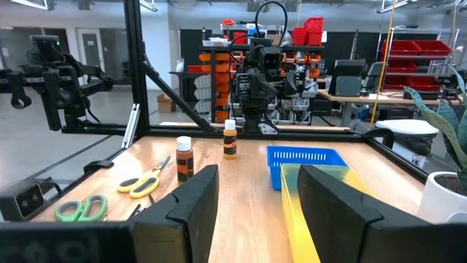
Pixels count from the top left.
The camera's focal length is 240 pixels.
**Question:** Sideways and up-down adjustment to point the claw at the green scissors (meters)? A rough figure will do.
**Answer:** Shift it 0.25 metres left and 0.20 metres down.

**Question:** Is the white cap seen at (184, 139) to your left, gripper-wise?
**Answer:** yes

**Question:** Robot, how far forward along the approach axis is the white cap seen at (184, 139) from your fingertips (meters)? A rough figure will do.
**Answer:** Around 0.33 metres to go.

**Question:** How far ahead of the fingertips, in the direction they point, is the green scissors (meters)? A rough figure will do.
**Answer:** Around 0.20 metres to go.

